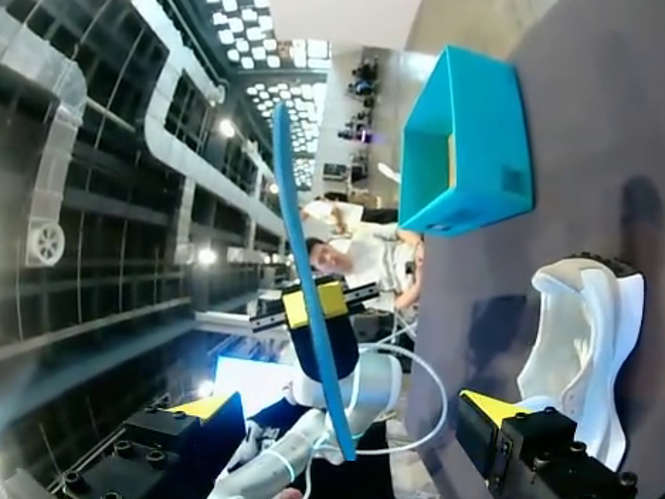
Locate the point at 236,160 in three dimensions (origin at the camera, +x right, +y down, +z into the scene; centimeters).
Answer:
(-273.5, -256.2, 794.6)

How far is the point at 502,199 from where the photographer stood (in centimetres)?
38.8

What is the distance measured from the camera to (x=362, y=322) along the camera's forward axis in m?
2.678

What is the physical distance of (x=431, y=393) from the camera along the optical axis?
0.721 meters

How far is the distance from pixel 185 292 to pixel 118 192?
10.818 feet

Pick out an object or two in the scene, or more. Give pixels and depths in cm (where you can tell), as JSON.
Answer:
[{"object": "box", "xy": [468, 143], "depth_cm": 39.2}, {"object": "shoe", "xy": [580, 336], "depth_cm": 21.7}, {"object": "insole", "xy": [304, 294]}]

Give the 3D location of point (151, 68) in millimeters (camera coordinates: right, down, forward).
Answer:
(-3382, -3479, 4039)

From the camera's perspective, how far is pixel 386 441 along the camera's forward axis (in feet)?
3.064

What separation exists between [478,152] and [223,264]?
26.714ft

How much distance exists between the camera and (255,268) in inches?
320.77

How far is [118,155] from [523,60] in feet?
19.197

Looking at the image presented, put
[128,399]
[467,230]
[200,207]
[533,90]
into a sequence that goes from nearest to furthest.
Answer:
[533,90], [467,230], [128,399], [200,207]

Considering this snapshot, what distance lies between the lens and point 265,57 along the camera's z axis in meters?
6.240

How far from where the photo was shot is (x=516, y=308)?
408mm

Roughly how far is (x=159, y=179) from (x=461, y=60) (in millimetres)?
6551

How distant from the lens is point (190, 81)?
5.294 metres

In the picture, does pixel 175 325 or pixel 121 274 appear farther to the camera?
pixel 175 325

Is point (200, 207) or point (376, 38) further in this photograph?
point (200, 207)
